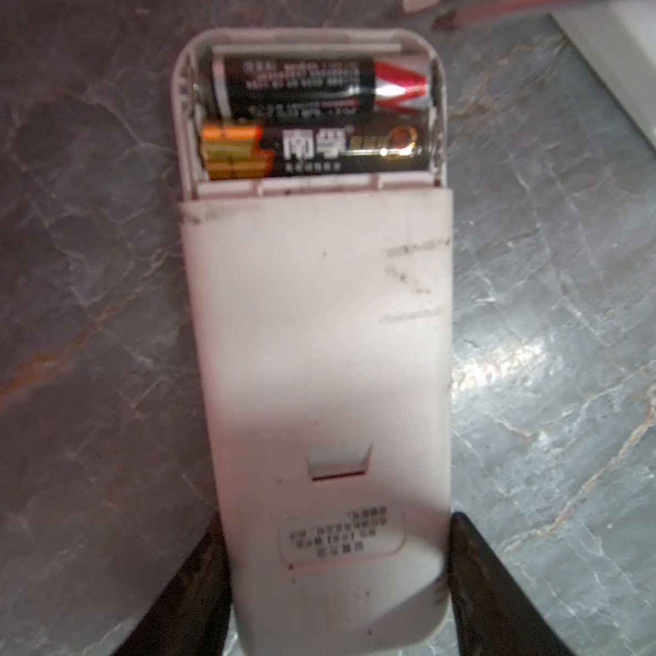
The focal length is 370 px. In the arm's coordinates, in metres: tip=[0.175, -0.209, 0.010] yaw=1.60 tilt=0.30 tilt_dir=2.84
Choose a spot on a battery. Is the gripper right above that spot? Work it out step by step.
Battery: at (275, 89)
Spot straight below the gripper: (335, 539)
Error right in the picture ≈ -0.011 m
Error up in the picture ≈ 0.094 m
Picture right, in the arm's axes = (cos(yaw), sin(yaw)) = (cos(1.60), sin(1.60)) = (-0.029, 1.000)
Picture up, in the arm's axes = (-sin(yaw), cos(yaw)) = (-1.000, -0.029)
Move = error right × picture right + error up × picture up = -0.011 × (-0.029, 1.000) + 0.094 × (-1.000, -0.029) = (-0.094, -0.014) m
New position = tip + move = (0.175, -0.209) + (-0.094, -0.014) = (0.081, -0.223) m
Distance to move = √((-0.094)² + (-0.014)²) = 0.095 m
Lined up (within 0.02 m)? 0.095 ≥ 0.02, so no
